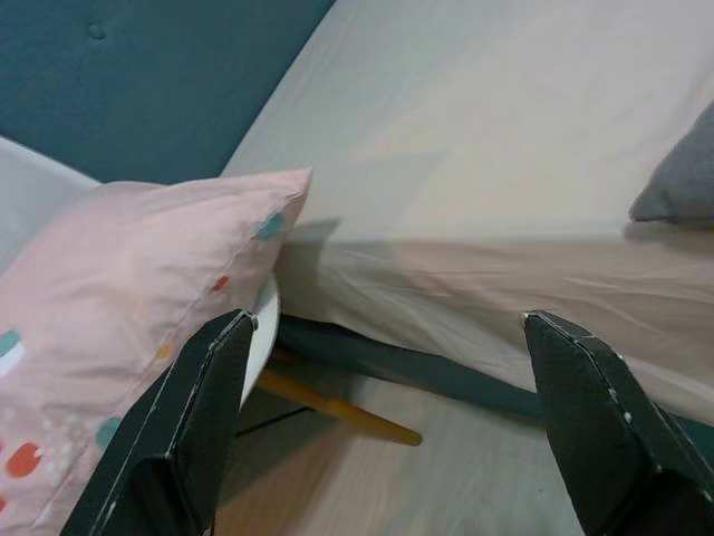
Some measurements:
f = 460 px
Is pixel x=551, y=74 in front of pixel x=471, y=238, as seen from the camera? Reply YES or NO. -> NO
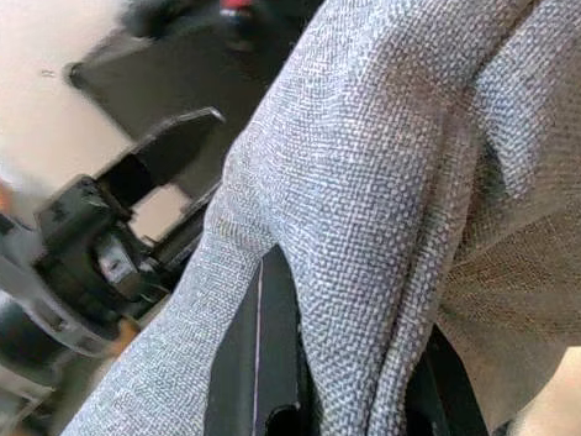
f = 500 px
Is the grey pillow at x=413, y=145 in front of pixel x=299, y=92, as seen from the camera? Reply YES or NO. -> YES
